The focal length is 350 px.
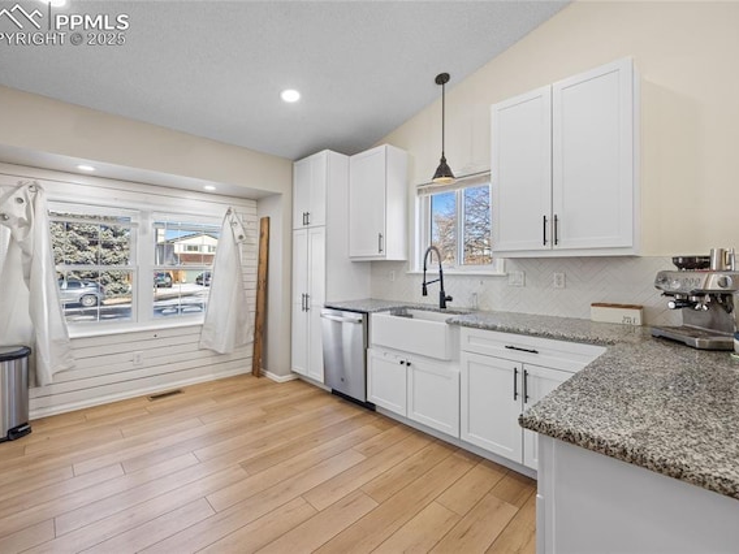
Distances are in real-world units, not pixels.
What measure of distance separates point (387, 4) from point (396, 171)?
1.41m

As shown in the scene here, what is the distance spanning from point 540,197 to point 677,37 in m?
1.21

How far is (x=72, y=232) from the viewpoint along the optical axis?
11.0 ft

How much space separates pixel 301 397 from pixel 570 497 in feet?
10.0

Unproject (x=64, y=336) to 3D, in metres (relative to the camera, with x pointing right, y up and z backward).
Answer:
(-2.67, -0.52, -3.16)

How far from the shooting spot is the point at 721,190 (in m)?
1.93

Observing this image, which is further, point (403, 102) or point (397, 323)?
point (403, 102)

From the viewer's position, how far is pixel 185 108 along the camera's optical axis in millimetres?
3069

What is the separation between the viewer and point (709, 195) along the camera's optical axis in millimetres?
1970

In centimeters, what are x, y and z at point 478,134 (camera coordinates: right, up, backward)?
(98, 128, -307)

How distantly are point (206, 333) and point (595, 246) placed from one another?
387 centimetres

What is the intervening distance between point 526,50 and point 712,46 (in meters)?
1.19

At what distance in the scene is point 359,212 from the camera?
3.73 m

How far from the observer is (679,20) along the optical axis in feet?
6.71

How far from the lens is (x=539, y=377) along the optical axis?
200 cm

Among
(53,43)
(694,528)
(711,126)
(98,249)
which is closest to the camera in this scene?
(694,528)

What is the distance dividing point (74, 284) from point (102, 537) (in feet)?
8.19

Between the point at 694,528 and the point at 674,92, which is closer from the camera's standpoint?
the point at 694,528

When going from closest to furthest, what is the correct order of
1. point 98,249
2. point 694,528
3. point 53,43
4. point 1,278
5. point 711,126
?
point 694,528, point 711,126, point 53,43, point 1,278, point 98,249

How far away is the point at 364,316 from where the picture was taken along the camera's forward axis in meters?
3.17

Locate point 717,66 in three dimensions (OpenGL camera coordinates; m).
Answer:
(2.01, 1.22, -1.93)

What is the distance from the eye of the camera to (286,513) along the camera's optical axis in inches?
73.9

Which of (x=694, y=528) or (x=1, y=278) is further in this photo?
(x=1, y=278)
